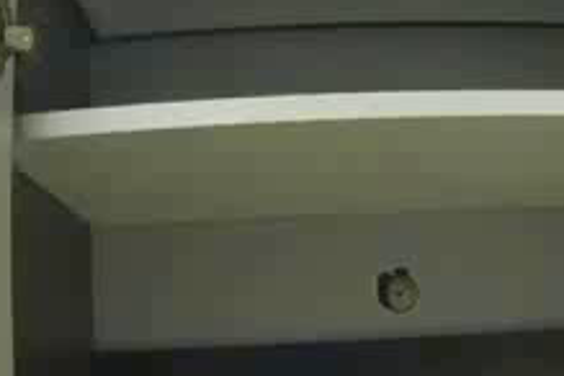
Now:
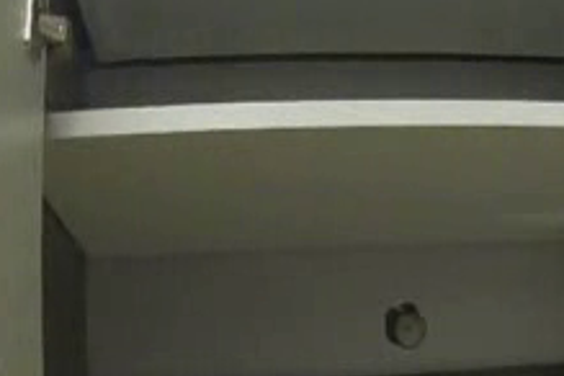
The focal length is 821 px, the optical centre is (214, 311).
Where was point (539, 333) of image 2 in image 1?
[532, 298]
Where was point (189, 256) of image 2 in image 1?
[188, 226]
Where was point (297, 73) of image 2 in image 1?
[293, 45]
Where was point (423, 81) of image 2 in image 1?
[419, 50]
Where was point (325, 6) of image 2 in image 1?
out of view
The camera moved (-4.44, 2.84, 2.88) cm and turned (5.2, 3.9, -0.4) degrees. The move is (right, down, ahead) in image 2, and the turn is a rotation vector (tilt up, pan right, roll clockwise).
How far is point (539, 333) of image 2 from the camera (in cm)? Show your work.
In image 1: (532, 298)
Lens distortion: too large to triangulate
Depth ≈ 60.1 cm
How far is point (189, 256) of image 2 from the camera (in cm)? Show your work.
In image 1: (188, 226)
Lens distortion: too large to triangulate
Depth ≈ 60.4 cm
